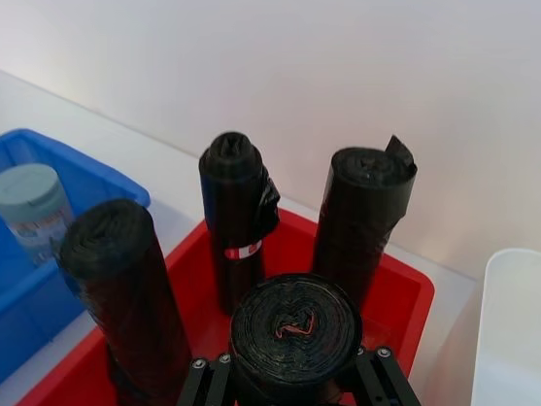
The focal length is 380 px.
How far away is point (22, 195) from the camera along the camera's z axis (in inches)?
11.56

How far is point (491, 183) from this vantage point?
296 mm

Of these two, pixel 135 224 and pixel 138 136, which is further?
pixel 138 136

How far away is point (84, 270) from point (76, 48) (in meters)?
0.414

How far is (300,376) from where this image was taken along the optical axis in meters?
0.114

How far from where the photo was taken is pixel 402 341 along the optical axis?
0.785 feet

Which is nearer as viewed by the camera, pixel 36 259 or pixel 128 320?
pixel 128 320

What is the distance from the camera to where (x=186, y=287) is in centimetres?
29.6

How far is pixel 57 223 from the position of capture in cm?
31.8

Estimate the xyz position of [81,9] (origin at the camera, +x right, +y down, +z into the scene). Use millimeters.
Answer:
(-208, -213, 424)

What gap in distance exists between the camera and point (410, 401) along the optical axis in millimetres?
122

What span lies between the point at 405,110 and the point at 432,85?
28 mm

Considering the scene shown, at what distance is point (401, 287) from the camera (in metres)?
0.275

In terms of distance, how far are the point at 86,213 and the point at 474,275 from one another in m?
0.336

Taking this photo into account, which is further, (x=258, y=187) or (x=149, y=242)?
(x=258, y=187)

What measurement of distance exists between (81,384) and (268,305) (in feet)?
0.528

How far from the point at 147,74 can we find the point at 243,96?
130 mm

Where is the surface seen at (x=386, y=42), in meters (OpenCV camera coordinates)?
(0.084, -0.117, 0.276)

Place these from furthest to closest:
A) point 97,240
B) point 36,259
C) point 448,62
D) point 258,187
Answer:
1. point 36,259
2. point 448,62
3. point 258,187
4. point 97,240

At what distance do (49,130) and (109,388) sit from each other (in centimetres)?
37.0

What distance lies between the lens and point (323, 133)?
1.158ft

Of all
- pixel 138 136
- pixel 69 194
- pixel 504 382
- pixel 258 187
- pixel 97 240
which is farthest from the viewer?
pixel 138 136

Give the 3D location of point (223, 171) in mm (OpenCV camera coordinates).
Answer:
(-26, -17, 212)
